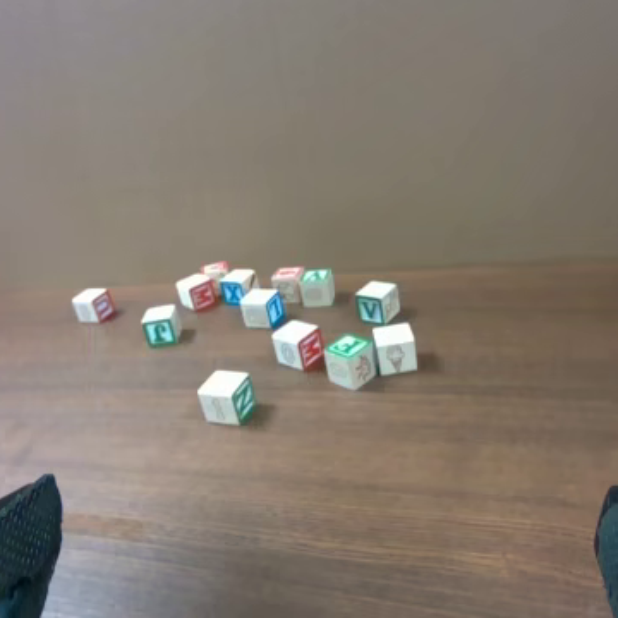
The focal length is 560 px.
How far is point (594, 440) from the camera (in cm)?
34.6
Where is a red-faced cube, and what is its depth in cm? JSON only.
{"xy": [194, 285], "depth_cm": 61.7}
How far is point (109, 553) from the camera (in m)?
0.331
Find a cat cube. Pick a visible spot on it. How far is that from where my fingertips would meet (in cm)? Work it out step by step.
Where the fingertips would meet: at (328, 511), depth ≈ 9.5 cm
Cat cube: at (347, 354), depth ≈ 43.2 cm
Forward = object depth - fingertip depth = 43.2 - 9.5 = 33.7 cm
Right of the fingertips ≈ 1.4 cm
Down from the fingertips ≈ 0.2 cm
Straight-line distance = √(forward² + right² + down²) = √(33.7² + 1.4² + 0.2²) = 33.7 cm
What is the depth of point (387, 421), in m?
0.397
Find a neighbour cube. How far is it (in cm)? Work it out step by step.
Position in the image: (378, 297)
Opposite edges: (356, 302), (399, 302)
Size in the image = 399 - 356 = 43 px
Actual size ≈ 4.0 cm
Depth = focal length × actual size / size in the image = 560 × 4.0 / 43 = 52.1 cm
